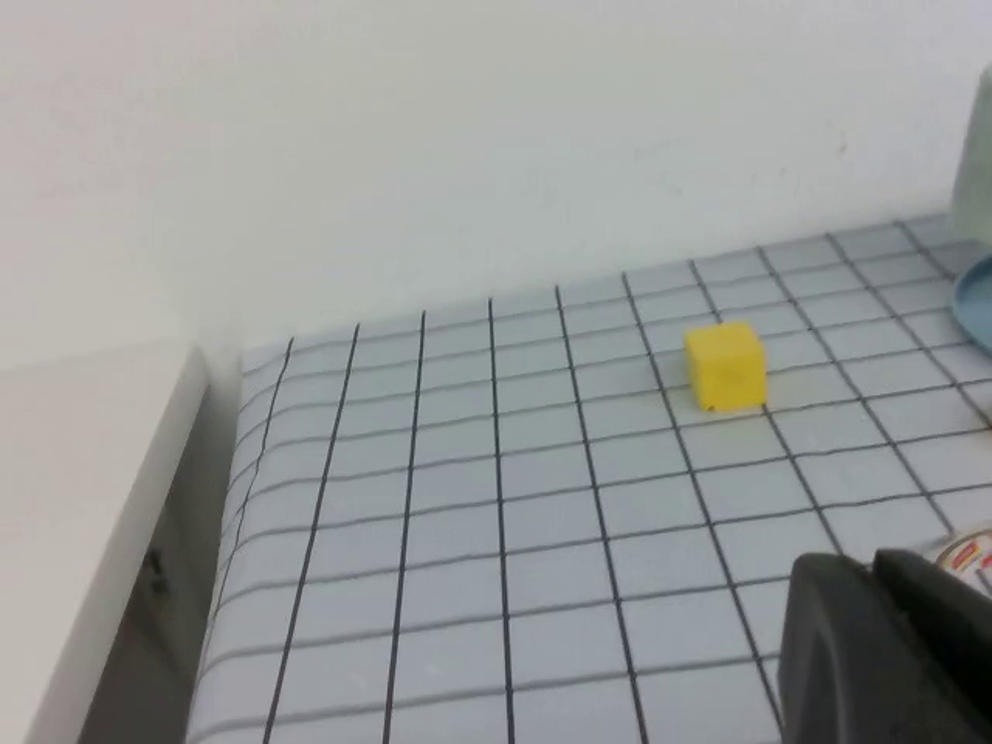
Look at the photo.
Width across the yellow cube, please.
0.040 m.
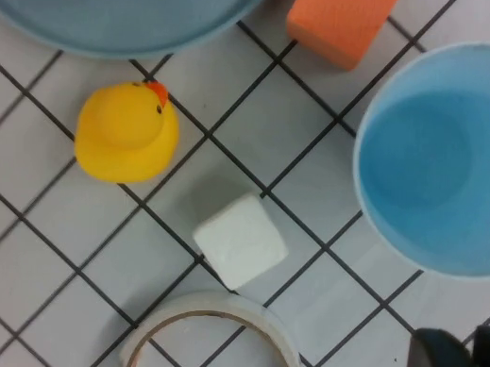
Width across the yellow duck, please.
0.048 m.
